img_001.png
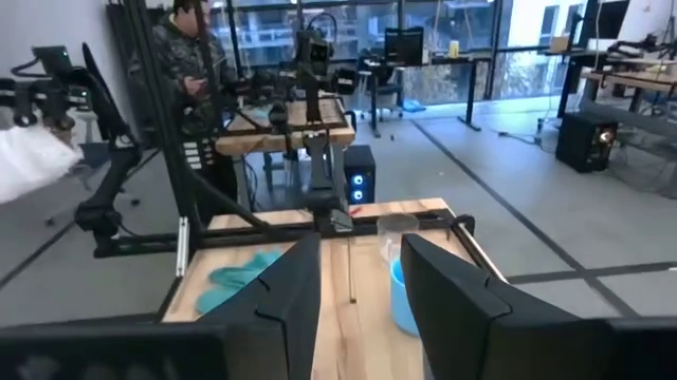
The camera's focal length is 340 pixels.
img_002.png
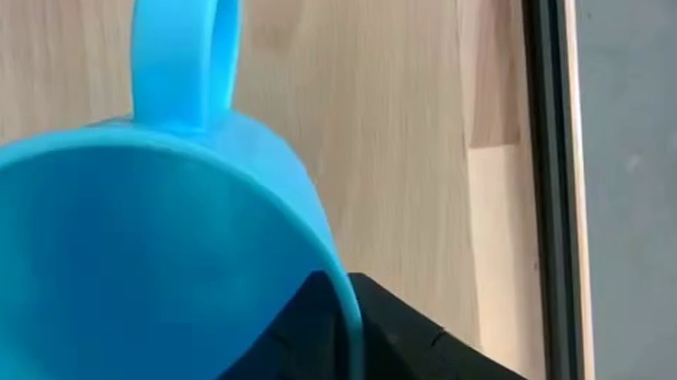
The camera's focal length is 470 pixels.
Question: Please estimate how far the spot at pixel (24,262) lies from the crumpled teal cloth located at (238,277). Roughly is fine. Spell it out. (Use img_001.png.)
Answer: Two hundred fifty centimetres.

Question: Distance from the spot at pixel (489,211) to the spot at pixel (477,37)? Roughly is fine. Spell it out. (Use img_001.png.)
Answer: Two hundred fifty-two centimetres.

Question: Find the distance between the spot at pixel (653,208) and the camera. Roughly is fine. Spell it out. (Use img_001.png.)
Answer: Two hundred sixty-five centimetres.

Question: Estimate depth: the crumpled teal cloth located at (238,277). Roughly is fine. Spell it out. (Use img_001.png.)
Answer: Eighty centimetres.

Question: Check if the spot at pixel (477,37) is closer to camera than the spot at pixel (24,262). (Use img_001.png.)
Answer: No.

